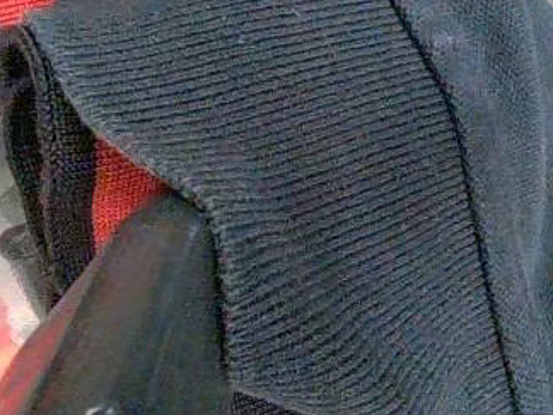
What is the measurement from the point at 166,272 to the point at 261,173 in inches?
0.80

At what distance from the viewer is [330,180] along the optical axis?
3.61 inches

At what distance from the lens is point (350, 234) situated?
0.092 m

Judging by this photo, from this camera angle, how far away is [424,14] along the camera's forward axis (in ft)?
0.326

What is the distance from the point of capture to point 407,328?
9.3 centimetres

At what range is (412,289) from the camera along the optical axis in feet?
0.307

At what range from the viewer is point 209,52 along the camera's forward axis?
0.090 meters

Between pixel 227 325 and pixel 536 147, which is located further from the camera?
pixel 536 147

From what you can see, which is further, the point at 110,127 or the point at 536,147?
the point at 536,147

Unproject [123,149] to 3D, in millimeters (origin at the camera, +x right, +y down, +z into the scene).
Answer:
(-18, -7, 84)

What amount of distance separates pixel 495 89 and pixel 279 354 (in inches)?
2.14

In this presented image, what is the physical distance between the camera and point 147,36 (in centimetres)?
8.9

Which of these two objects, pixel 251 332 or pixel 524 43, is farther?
pixel 524 43

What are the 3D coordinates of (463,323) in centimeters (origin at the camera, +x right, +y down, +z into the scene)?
(2.6, 1.6, 9.6)

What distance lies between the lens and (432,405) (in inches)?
3.74

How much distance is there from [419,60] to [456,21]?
1.5cm

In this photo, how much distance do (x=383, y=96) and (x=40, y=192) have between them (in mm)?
51

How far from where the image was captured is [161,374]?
67 mm

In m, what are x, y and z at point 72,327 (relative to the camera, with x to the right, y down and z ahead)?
(-0.019, 0.011, 0.069)

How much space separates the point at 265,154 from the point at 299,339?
0.023 metres
